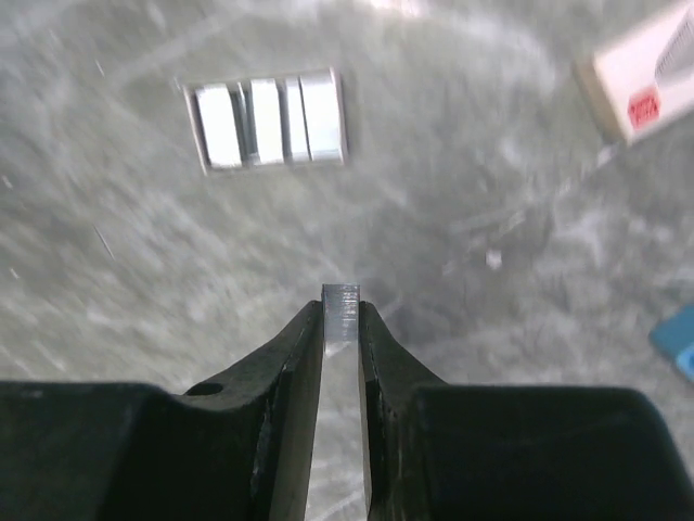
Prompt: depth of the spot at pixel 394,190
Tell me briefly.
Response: Depth: 16.9 cm.

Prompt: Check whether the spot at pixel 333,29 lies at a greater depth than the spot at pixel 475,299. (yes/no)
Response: no

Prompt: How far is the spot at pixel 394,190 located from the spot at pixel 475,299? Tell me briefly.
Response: roughly 6.0 cm

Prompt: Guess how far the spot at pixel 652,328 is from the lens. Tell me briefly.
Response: Estimated at 18.4 cm.

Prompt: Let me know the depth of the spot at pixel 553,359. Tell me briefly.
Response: Maybe 19.4 cm.

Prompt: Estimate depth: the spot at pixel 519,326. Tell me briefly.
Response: Approximately 18.8 cm.

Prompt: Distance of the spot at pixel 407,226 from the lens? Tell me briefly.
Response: 17.5 cm, roughly.

